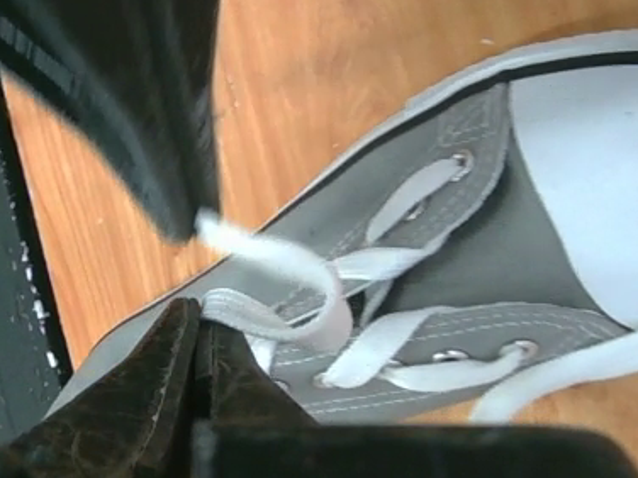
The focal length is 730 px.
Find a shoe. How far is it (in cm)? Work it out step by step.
Location: (540, 243)
Endpoints: (475, 66), (567, 385)
Apparent size = sqrt((567 - 475)**2 + (385 - 66)**2) = 332 px
Real size ~ 8.8 cm
Distance = focal length * real size / apparent size = 730 * 8.8 / 332 = 19.3 cm
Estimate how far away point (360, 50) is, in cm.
24.5
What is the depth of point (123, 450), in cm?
7.7
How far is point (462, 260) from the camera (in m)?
0.187
